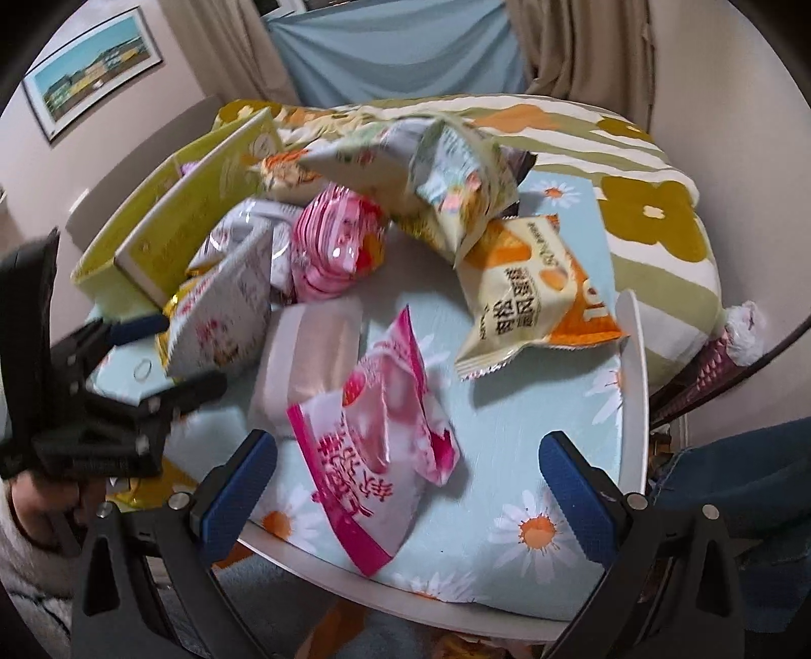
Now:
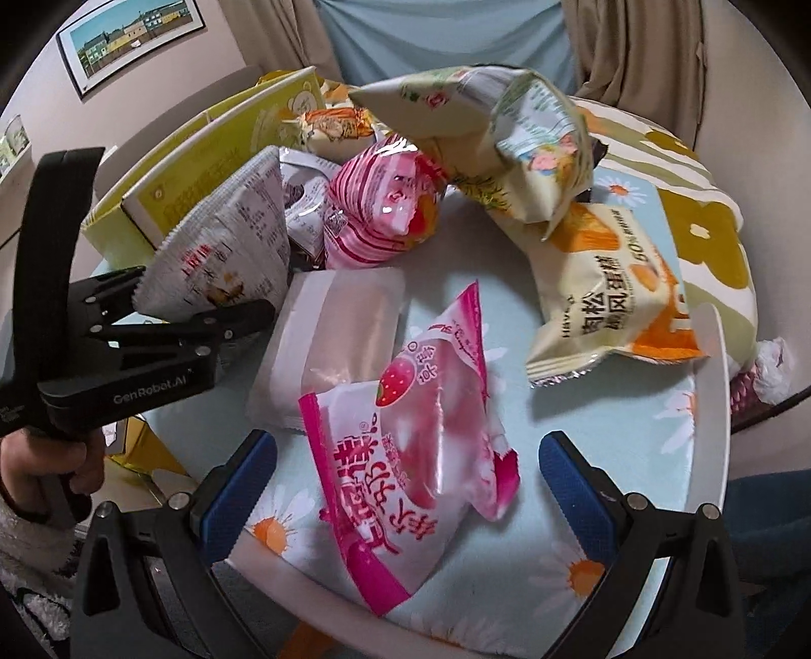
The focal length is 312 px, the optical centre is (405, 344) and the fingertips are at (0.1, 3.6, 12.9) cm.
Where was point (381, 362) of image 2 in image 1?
[347, 374]
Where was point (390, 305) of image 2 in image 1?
[350, 329]
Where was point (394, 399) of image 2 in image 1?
[353, 400]
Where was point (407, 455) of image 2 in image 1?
[365, 439]
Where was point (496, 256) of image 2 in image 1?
[438, 274]
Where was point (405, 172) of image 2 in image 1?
[352, 215]
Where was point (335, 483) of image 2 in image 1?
[321, 470]
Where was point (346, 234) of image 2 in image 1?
[310, 272]
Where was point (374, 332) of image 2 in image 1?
[339, 352]
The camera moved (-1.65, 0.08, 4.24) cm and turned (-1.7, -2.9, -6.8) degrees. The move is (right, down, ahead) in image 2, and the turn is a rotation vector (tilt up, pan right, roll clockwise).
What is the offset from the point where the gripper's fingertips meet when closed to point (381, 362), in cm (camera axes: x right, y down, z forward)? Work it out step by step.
Same point in image 1: (347, 374)
Lens distortion: small
With the camera's turn undone = (347, 374) rotated by (1.7, 2.9, 6.8) degrees = (361, 358)
Parallax in x = 361 - 381 = -20 px
Pixels from centre = 361 - 405 = -44 px
Depth = (focal length × move right - pixels from centre × move ahead) / parallax = (312 × (-1.65) - (-44) × 4.24) / (-20) = (-514.8 - (-186.56)) / (-20) = -328.24 / (-20) = 16.4 cm
Right of the camera = (x - centre x) × depth / focal length = (381 - 405) × 16.4 / 312 = -1.3 cm
Down from the camera = (y - centre y) × depth / focal length = (362 - 344) × 16.4 / 312 = 0.9 cm
From the fingertips = (right, down, depth) - fingertips = (-1.3, 0.9, 16.4) - (0.1, 3.6, 12.9) = (-1.4, -2.7, 3.5) cm
Between the fingers? no
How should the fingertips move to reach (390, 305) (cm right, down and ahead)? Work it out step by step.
Same point in image 1: (350, 329)
Lens distortion: small
With the camera's turn undone = (350, 329) rotated by (1.7, 2.9, 6.8) degrees = (369, 314)
Parallax in x = 369 - 390 = -21 px
Pixels from centre = 369 - 405 = -36 px
Depth = (focal length × move right - pixels from centre × move ahead) / parallax = (312 × (-1.65) - (-36) × 4.24) / (-21) = (-514.8 - (-152.64)) / (-21) = -362.16 / (-21) = 17.2 cm
Right of the camera = (x - centre x) × depth / focal length = (390 - 405) × 17.2 / 312 = -0.8 cm
Down from the camera = (y - centre y) × depth / focal length = (305 - 344) × 17.2 / 312 = -2.1 cm
From the fingertips = (right, down, depth) - fingertips = (-0.8, -2.1, 17.2) - (0.1, 3.6, 12.9) = (-0.9, -5.7, 4.3) cm
Between the fingers? no
